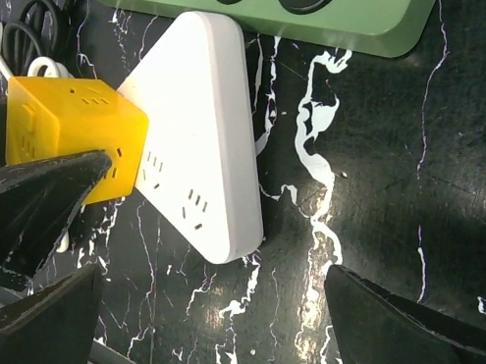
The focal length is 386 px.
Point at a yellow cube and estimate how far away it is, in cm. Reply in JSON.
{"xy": [72, 129], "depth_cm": 20.4}
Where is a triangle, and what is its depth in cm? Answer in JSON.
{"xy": [195, 129], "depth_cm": 20.5}
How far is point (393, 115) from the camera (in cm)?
18.4
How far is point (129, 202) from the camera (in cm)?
31.1
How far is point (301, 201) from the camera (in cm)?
21.7
